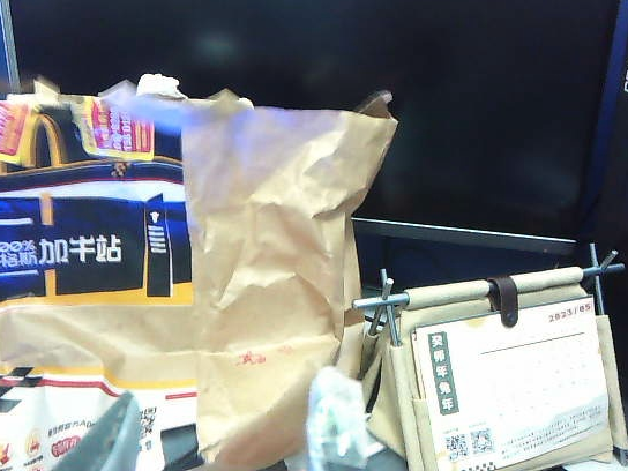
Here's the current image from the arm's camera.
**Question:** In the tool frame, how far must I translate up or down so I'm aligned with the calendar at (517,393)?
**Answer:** 10.5 in down

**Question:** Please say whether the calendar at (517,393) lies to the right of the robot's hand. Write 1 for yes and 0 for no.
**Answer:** 1

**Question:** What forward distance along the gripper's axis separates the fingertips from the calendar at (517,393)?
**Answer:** about 8.3 in

